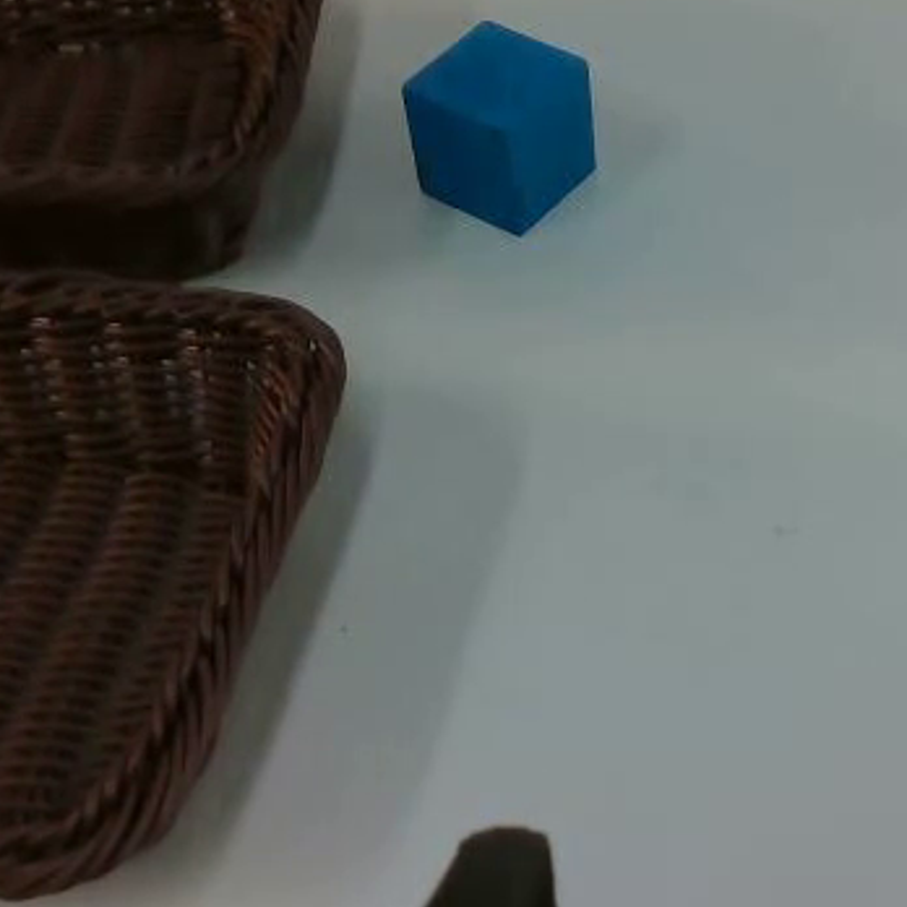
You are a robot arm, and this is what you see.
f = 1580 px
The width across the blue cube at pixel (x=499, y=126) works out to 8 cm.
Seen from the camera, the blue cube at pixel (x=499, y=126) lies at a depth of 55 cm.
